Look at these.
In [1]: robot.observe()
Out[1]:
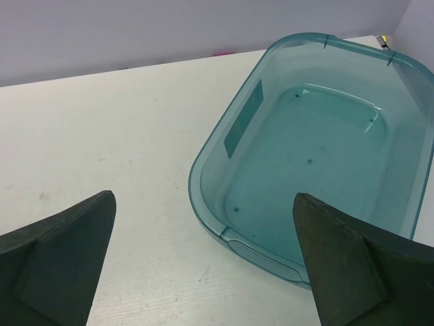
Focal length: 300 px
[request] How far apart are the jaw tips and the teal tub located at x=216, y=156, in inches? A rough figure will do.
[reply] 10 in
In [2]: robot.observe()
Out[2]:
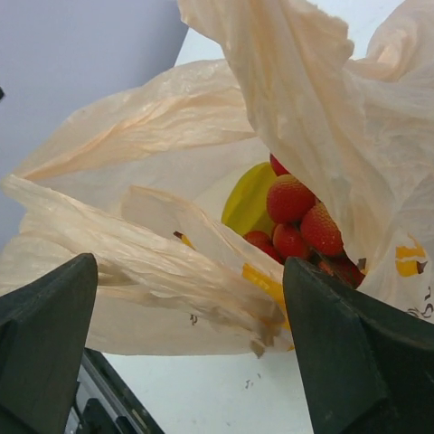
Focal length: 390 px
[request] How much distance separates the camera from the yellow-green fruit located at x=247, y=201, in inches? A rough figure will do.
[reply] 14 in
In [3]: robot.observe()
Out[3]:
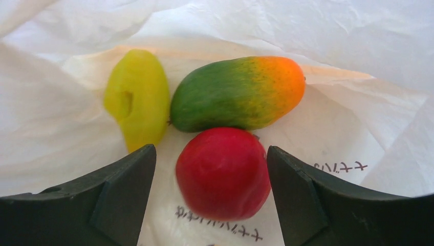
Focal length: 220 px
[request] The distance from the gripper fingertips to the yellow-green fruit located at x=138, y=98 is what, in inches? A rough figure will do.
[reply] 3 in
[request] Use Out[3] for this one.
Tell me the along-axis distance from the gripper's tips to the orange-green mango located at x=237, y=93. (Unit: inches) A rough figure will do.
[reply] 2 in
